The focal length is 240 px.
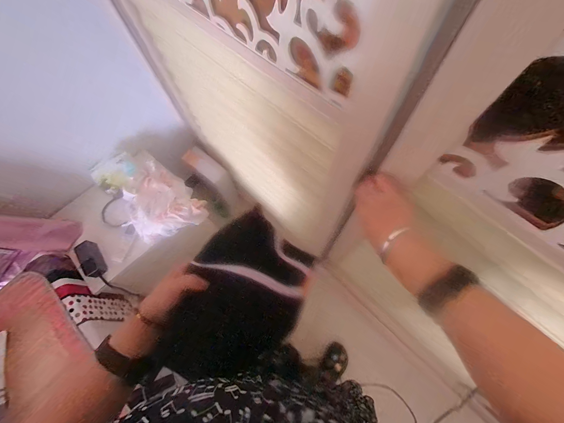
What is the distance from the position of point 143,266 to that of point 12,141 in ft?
1.779

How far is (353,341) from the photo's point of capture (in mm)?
1090

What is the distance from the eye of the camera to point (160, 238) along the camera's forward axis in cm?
95.5

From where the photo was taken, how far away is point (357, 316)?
111.1cm

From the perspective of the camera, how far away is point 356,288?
1.121 m

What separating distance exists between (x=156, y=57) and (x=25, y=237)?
2.545ft

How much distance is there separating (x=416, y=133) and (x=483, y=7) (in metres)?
0.125

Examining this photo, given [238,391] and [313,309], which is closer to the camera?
[238,391]

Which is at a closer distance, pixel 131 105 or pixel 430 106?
pixel 430 106

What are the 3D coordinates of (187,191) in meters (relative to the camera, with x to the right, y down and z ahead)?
(-0.430, -0.092, 1.117)

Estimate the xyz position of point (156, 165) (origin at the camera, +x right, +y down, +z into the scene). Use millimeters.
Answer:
(-544, -198, 1059)

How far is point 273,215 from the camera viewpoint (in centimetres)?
113.6

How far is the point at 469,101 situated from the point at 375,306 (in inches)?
39.95

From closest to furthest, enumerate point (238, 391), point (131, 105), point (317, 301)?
point (238, 391) → point (131, 105) → point (317, 301)

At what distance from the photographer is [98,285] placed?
35.53 inches

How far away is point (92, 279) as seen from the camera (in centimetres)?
88.8

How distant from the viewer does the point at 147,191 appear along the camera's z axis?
1009 mm

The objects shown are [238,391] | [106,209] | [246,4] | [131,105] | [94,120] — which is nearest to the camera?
[238,391]

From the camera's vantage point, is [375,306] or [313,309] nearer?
[375,306]

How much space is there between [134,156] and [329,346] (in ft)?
4.114

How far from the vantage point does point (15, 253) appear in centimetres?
81.5

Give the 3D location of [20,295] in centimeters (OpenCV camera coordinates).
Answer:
(-91.9, 29.5, 86.0)

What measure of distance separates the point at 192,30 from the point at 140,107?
0.620m
